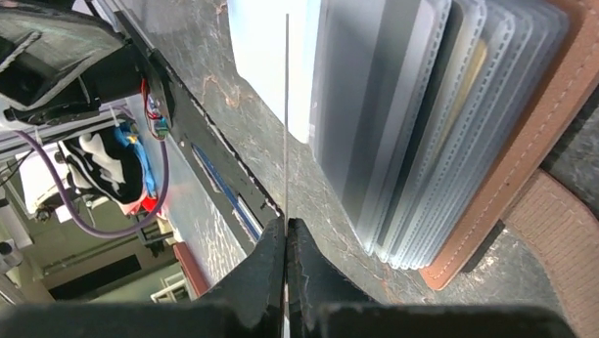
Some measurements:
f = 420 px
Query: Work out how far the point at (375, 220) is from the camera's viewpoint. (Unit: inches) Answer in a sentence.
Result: The range from the camera to the point at (375, 220) is 5.4 inches.
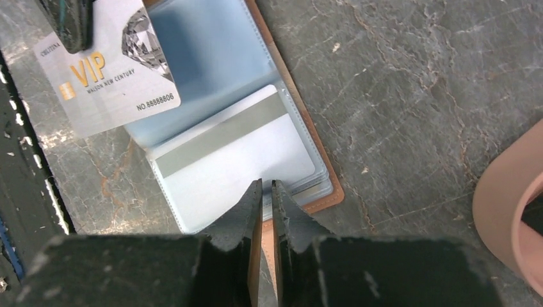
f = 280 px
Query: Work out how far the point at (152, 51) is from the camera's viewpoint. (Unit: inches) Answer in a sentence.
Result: The range from the camera to the point at (152, 51) is 4.7 inches.
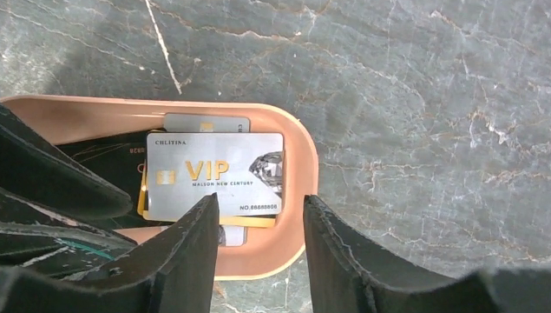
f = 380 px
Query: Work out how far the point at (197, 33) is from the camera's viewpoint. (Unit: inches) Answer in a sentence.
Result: The range from the camera to the point at (197, 33) is 9.3 inches.
